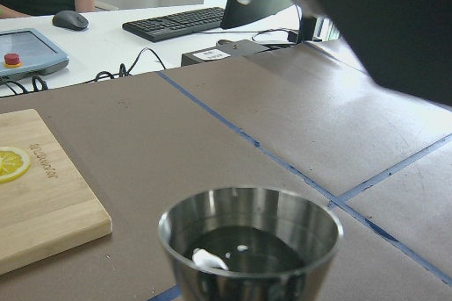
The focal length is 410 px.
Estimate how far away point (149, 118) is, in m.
0.579
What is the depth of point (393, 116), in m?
0.687
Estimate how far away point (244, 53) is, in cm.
96.6
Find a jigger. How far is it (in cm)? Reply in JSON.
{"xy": [275, 240], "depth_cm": 14.1}
